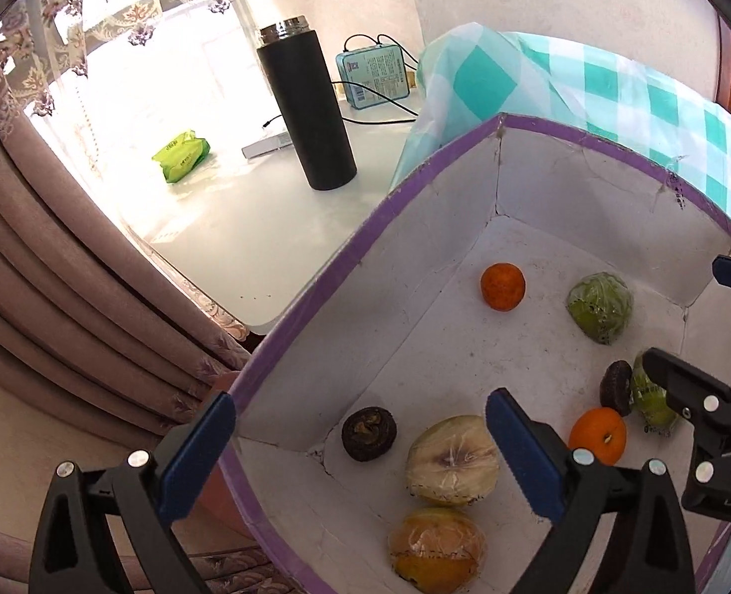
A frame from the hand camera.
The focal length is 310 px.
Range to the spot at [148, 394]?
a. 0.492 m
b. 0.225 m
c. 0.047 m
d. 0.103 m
a
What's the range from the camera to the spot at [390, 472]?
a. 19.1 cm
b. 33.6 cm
a
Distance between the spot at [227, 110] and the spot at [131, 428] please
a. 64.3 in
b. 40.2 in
b
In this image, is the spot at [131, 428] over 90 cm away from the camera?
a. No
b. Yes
a
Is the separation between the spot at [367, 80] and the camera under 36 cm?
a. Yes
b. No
b
